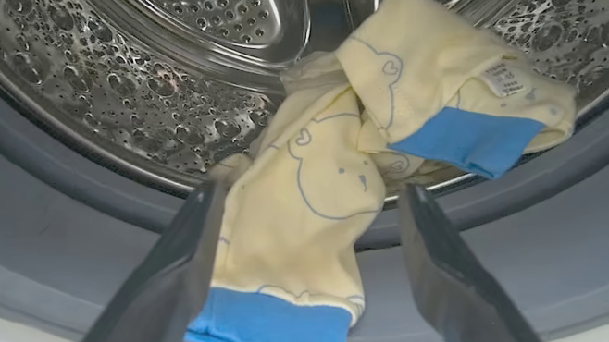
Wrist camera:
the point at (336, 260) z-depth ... 19.9 centimetres
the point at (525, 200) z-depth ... 20.1 centimetres
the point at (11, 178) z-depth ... 17.7 centimetres
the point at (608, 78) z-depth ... 20.4 centimetres
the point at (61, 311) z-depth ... 16.2 centimetres
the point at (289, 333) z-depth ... 18.3 centimetres
